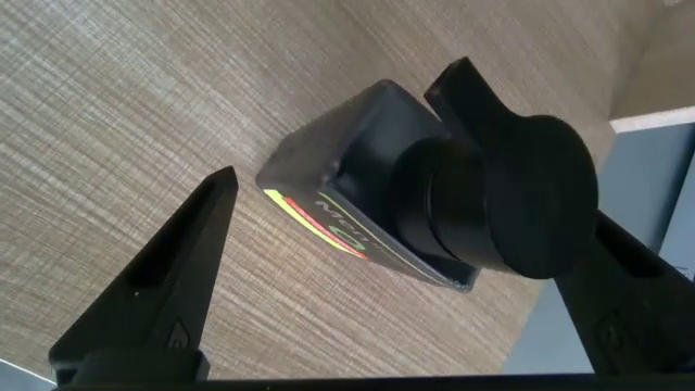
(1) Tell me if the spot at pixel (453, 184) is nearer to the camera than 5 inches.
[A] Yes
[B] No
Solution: A
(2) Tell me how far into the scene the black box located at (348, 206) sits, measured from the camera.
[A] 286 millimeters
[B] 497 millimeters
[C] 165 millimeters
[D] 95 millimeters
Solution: D
